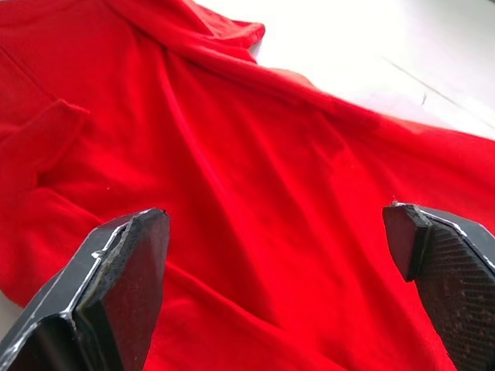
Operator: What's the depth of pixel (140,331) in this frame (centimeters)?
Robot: 7cm
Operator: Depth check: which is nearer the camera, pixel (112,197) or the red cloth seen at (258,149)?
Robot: pixel (112,197)
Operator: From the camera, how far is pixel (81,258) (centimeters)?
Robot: 7cm
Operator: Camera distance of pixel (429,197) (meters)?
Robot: 0.21m
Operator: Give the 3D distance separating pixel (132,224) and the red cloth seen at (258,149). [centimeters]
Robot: 14cm
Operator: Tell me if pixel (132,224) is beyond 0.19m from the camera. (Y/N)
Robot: N
